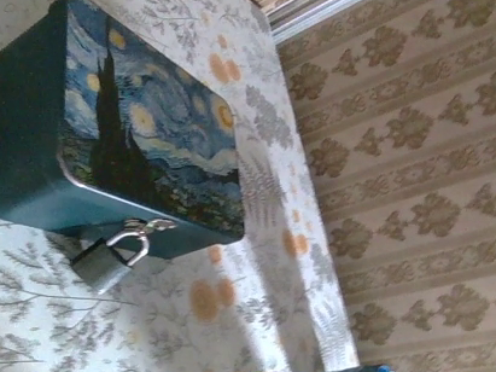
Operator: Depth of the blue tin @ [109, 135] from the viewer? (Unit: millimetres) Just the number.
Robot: 273
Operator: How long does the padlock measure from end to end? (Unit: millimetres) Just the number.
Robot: 52
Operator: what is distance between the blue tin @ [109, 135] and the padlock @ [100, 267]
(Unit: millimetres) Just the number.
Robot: 91
